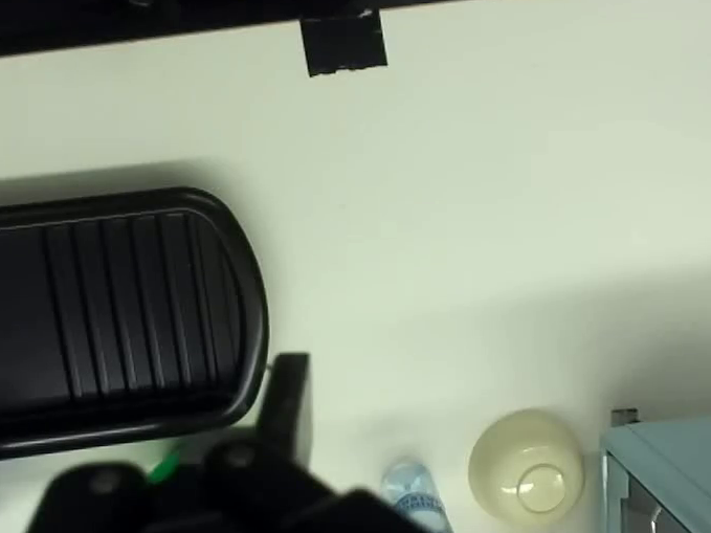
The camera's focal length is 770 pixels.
real distance the spot at pixel (445, 46) to the spot at pixel (163, 72): 17.6 centimetres
real distance the spot at pixel (701, 415) to the black tray located at (44, 321): 45.0 centimetres
real distance the spot at pixel (172, 112) to the spot at pixel (171, 164): 3.2 centimetres
real distance the spot at pixel (26, 21) to the spot at pixel (212, 430): 27.3 centimetres
the black tray located at (44, 321) camera depth: 48.8 centimetres
